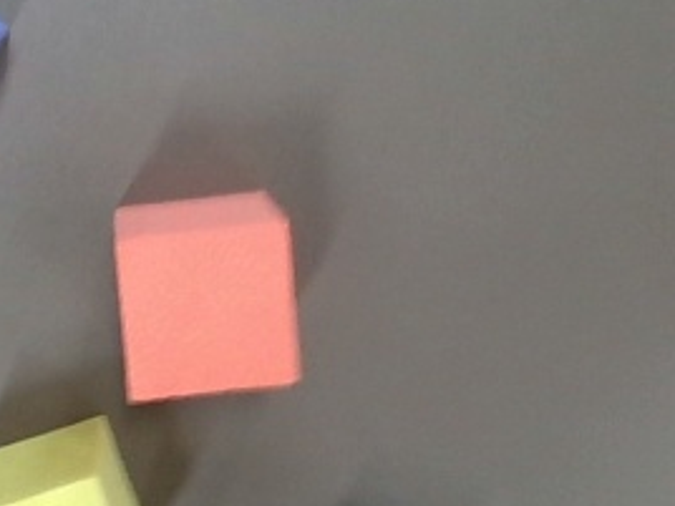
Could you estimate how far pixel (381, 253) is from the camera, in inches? 16.1in.
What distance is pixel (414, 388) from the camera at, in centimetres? 42.7cm.
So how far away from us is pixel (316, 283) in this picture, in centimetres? 40.7cm.
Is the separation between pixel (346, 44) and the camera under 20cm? No.
